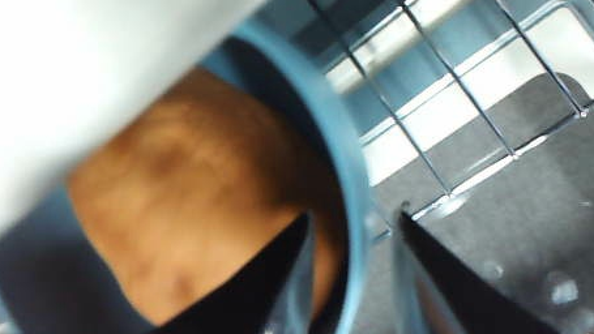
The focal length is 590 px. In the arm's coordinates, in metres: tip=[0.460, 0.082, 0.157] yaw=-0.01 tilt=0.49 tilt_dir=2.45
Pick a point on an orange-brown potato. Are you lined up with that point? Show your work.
Orange-brown potato: pixel (201, 180)
Where the gripper would land: (365, 221)
Error right in the image: about -0.038 m
Error up in the image: about 0.009 m
Image right, in the arm's axes = (cos(yaw), sin(yaw)) = (cos(-0.01), sin(-0.01)) = (1.000, -0.010)
Image up, in the arm's axes = (-sin(yaw), cos(yaw)) = (0.010, 1.000)
Move = error right * image right + error up * image up = -0.038 * (1.000, -0.010) + 0.009 * (0.010, 1.000) = (-0.038, 0.009) m
Target = tip + move = (0.460, 0.082) + (-0.038, 0.009) = (0.422, 0.091) m
Length of the move = sqrt((-0.038)^2 + 0.009^2) = 0.039 m
Lined up (within 0.02 m)? 0.039 >= 0.02, so no
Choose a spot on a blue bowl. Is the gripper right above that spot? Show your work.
Blue bowl: pixel (45, 261)
Where the gripper would land: (365, 221)
Error right in the image: about -0.112 m
Error up in the image: about -0.027 m
Image right, in the arm's axes = (cos(yaw), sin(yaw)) = (cos(-0.01), sin(-0.01)) = (1.000, -0.010)
Image up, in the arm's axes = (-sin(yaw), cos(yaw)) = (0.010, 1.000)
Move = error right * image right + error up * image up = -0.112 * (1.000, -0.010) + (-0.027) * (0.010, 1.000) = (-0.112, -0.026) m
Target = tip + move = (0.460, 0.082) + (-0.112, -0.026) = (0.348, 0.056) m
Length of the move = sqrt((-0.112)^2 + (-0.026)^2) = 0.115 m
Lined up (within 0.02 m)? 0.115 >= 0.02, so no
